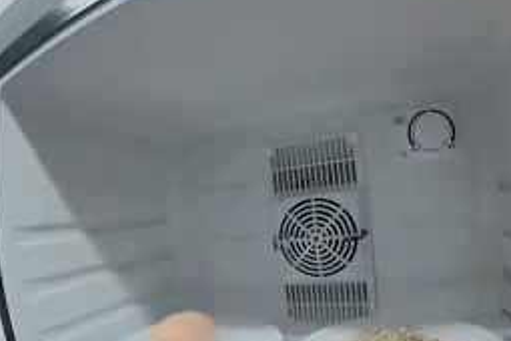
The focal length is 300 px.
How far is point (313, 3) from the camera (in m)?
0.139
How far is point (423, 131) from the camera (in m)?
0.273
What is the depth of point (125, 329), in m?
0.266
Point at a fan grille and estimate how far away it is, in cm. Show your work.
Location: (323, 233)
Opposite edges: (290, 208), (345, 263)
Apparent span = sqrt((345 - 290)**2 + (263 - 208)**2) = 78 px
Actual span ~ 8.0 cm
Distance from the camera = focal length * actual span / apparent span = 300 * 8.0 / 78 = 30.8 cm
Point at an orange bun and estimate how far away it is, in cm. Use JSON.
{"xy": [183, 339], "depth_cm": 22.0}
